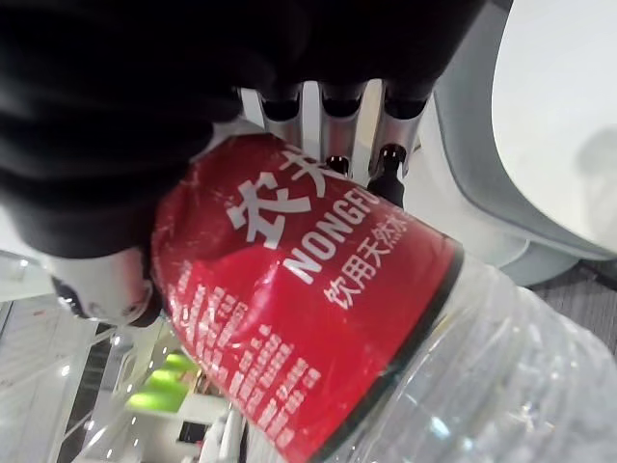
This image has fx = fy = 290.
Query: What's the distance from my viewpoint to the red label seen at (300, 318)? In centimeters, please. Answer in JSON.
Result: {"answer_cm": 7.0}
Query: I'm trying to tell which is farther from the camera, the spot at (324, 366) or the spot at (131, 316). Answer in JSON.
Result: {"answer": "spot at (131, 316)"}
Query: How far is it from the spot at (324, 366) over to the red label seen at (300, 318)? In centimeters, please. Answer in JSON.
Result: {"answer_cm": 1.2}
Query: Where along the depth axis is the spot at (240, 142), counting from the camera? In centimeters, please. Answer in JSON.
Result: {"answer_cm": 8.6}
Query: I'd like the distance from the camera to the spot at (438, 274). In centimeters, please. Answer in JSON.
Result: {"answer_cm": 7.6}
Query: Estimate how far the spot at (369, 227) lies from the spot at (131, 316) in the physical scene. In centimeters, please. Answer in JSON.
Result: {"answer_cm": 7.6}
